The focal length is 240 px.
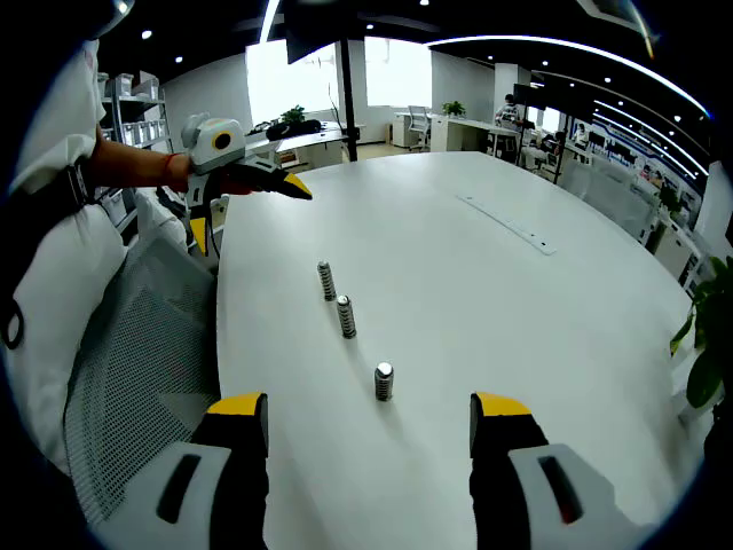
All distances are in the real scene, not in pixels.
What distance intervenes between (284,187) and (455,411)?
31.2cm

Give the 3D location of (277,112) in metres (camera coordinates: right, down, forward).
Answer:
(-1.642, -3.038, 3.268)

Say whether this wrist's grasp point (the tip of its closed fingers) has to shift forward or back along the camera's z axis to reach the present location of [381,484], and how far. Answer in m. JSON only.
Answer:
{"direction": "forward", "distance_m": 0.031}

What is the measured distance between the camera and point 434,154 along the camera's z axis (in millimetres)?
941

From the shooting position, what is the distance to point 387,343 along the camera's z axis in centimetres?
27.1

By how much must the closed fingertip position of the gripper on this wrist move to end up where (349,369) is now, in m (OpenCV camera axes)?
(-0.026, 0.029, 0.122)

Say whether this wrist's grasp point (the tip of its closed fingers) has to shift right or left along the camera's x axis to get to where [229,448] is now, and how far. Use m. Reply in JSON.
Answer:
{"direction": "left", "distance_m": 0.046}

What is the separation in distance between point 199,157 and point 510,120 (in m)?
4.516

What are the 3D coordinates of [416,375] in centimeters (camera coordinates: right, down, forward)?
(4.8, 9.5, 23.9)

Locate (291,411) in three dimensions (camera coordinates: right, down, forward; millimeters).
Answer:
(-79, 128, 210)

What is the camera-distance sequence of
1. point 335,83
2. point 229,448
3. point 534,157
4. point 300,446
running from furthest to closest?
point 335,83 → point 534,157 → point 300,446 → point 229,448

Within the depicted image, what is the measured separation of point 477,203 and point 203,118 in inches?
23.50

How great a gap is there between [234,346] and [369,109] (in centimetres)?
515.4

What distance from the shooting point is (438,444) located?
0.597 ft

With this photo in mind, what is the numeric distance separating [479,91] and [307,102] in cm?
420.2

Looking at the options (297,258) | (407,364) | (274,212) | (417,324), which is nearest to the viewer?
(407,364)

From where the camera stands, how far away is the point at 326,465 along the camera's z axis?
170mm

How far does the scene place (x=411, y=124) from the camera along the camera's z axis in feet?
12.567

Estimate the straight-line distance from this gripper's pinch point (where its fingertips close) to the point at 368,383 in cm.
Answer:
11.7

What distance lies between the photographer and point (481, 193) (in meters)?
0.599

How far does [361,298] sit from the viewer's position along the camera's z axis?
1.066ft

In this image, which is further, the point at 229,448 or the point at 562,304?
the point at 562,304

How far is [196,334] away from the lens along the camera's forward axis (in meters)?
0.280

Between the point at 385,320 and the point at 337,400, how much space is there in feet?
0.378

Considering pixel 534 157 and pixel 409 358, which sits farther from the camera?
pixel 534 157

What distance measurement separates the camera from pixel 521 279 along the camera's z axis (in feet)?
1.111

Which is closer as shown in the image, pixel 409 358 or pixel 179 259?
pixel 409 358
